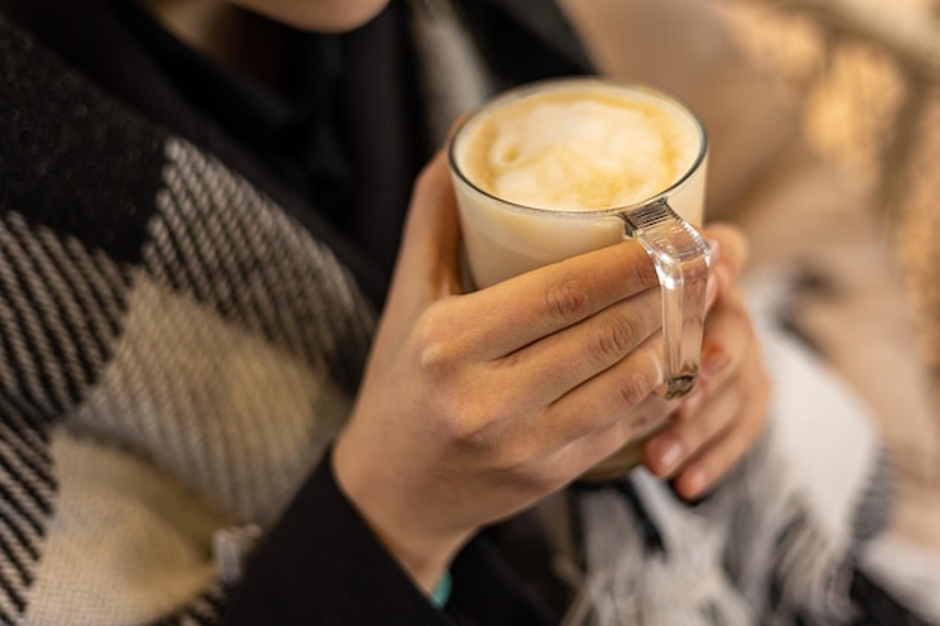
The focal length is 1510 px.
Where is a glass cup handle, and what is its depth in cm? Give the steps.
Location: (676, 288)
Edges: (662, 198), (689, 391)
Size in pixels = sqrt((689 - 662)**2 + (391 - 198)**2) = 195 px
Actual size ~ 6.0 cm
Depth = focal length * actual size / size in pixels = 1510 * 6.0 / 195 = 46.5 cm
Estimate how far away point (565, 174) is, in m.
0.512
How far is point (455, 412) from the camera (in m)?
0.490
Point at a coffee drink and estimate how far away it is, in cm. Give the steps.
Location: (589, 198)
Edges: (508, 93), (700, 349)
Size in pixels = sqrt((700 - 508)**2 + (349 - 93)**2) = 320 px
Actual size ~ 10.8 cm
Depth = focal length * actual size / size in pixels = 1510 * 10.8 / 320 = 51.0 cm
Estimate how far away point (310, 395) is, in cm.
64.7
